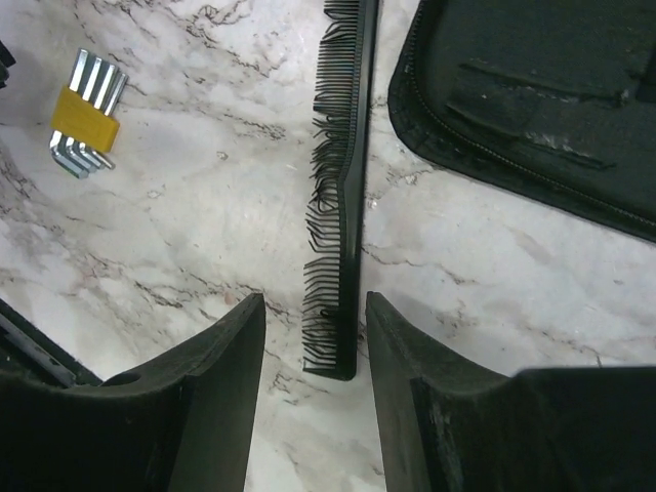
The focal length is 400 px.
What does the small yellow block measure across? Round it.
Answer: ~0.02 meters
What's the camera depth reading for the black comb at (344,72)? Round it.
Answer: ~0.16 meters
What depth does the camera see the small yellow block at? Round it.
Answer: ~0.20 meters
How long do you think the small yellow block is? Round it.
Answer: ~0.03 meters
